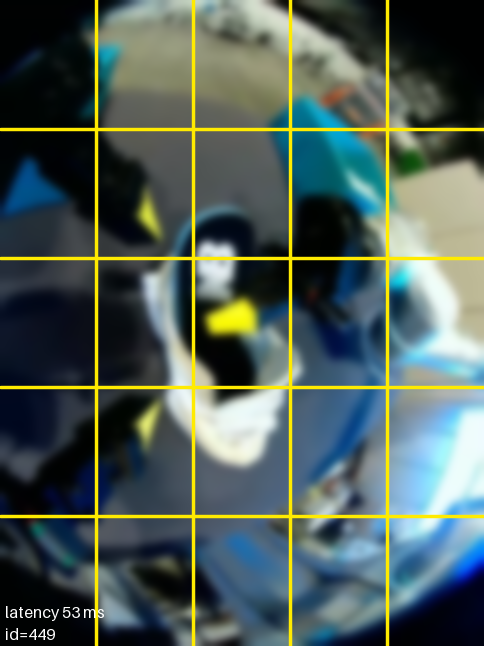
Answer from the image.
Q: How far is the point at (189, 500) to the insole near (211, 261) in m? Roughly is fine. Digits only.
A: 0.35
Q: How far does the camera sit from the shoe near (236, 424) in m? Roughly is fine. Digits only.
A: 0.20
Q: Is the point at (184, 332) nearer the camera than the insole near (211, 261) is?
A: No
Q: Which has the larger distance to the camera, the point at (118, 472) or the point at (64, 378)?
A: point at (64, 378)
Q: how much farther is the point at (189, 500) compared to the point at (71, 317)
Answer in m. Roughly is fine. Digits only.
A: 0.05
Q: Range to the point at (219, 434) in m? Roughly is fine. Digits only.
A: 0.21
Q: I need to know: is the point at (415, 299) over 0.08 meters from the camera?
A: Yes
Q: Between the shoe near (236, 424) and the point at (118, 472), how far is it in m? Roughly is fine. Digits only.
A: 0.16
